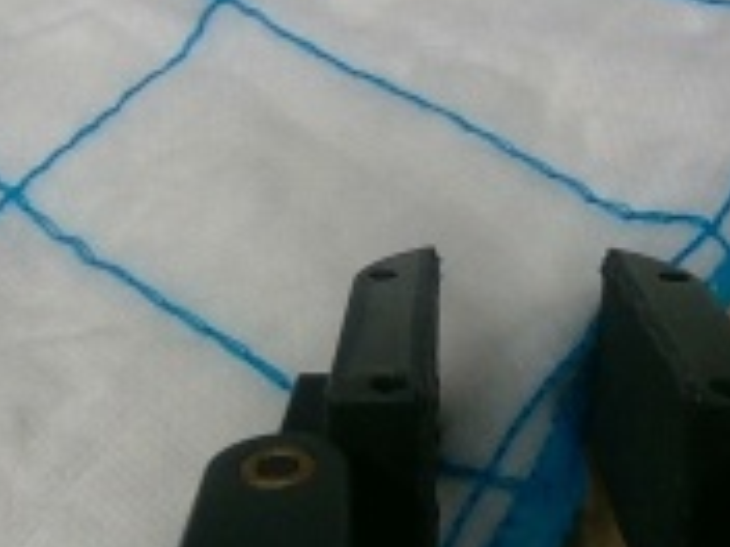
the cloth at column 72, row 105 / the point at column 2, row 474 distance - 60 mm
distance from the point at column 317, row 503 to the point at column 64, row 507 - 57 mm
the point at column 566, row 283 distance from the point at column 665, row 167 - 26 mm
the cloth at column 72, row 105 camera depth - 144 mm
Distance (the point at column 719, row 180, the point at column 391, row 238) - 49 mm
